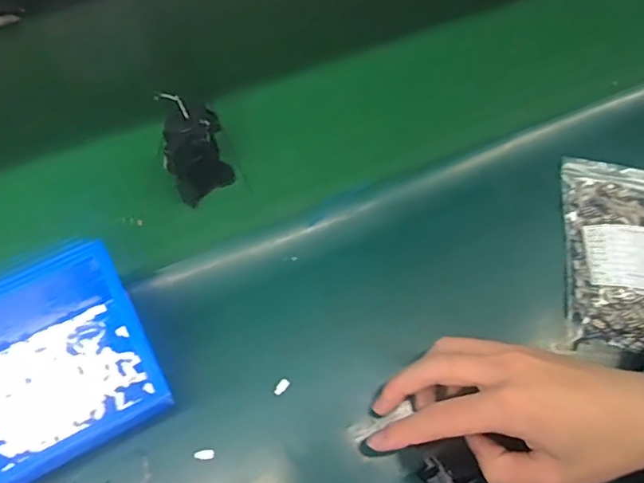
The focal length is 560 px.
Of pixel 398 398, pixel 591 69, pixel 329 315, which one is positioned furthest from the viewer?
pixel 591 69

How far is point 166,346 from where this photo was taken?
14.80 inches

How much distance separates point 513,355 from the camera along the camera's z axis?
1.068 feet

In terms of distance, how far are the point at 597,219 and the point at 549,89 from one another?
2.699 ft

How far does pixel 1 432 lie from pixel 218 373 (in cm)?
13.8

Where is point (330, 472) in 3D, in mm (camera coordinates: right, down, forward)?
(5, 149, 360)

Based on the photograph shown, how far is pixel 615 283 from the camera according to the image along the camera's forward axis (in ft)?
1.312

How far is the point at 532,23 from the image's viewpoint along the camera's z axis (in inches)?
40.84

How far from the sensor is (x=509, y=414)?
30.3 cm

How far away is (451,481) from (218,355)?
0.172 metres

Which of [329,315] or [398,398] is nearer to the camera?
[398,398]

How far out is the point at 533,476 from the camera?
319mm

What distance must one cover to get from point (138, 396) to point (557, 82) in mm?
1042

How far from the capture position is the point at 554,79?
1.114m

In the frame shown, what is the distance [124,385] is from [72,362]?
3.9 centimetres

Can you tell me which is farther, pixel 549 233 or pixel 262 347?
pixel 549 233

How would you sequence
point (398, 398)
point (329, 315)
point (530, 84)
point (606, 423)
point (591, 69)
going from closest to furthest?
point (606, 423) < point (398, 398) < point (329, 315) < point (591, 69) < point (530, 84)

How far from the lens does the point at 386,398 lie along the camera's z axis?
1.170ft

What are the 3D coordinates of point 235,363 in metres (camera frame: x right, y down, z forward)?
(-0.059, 0.083, 0.379)

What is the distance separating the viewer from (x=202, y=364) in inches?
14.75

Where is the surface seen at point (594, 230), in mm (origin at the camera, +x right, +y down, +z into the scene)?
(206, -8, 421)

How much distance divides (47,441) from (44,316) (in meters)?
0.082

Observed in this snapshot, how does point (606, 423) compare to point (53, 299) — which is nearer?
point (606, 423)
